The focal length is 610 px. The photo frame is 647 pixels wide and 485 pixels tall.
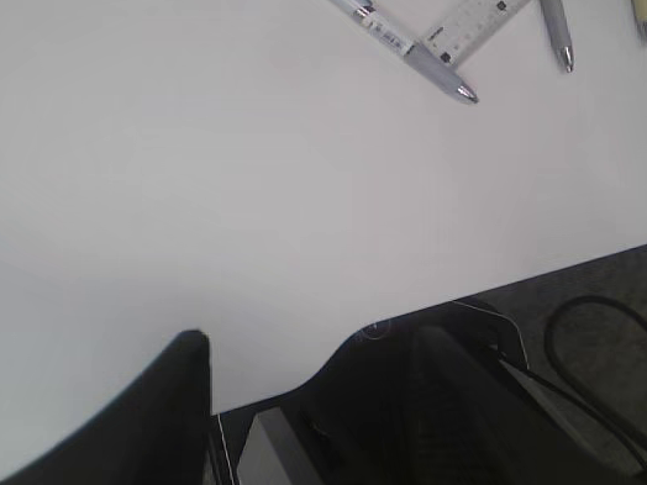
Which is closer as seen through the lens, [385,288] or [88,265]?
[88,265]

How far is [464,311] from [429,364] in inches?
44.42

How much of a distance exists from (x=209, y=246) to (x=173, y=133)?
2.71 inches

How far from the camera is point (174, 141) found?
349mm

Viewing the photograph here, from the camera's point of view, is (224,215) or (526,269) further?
(526,269)

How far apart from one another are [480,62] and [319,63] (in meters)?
0.108

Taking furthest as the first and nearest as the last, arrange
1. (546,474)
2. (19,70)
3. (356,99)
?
(356,99), (19,70), (546,474)

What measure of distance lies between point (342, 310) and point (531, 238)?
5.30 inches

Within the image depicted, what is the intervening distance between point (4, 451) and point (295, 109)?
250mm

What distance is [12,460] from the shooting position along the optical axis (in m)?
0.328

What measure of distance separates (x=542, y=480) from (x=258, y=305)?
29.5 centimetres

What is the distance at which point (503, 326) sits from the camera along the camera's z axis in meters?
1.223

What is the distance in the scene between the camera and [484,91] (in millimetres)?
395

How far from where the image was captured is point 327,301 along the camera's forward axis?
0.370 m

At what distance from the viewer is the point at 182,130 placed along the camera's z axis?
350mm

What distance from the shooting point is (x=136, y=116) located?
0.344 m

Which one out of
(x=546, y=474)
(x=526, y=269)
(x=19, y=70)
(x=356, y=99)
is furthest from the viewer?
(x=526, y=269)

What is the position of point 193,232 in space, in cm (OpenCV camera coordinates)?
(-7.6, -0.6, 35.1)

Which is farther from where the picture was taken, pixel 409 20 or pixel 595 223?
pixel 595 223

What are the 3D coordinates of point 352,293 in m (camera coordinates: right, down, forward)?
(0.018, 0.031, 0.374)

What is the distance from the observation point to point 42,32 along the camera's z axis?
333 millimetres

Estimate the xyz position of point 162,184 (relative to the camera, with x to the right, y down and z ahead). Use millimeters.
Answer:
(-93, -34, 347)

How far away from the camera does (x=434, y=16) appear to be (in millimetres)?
388
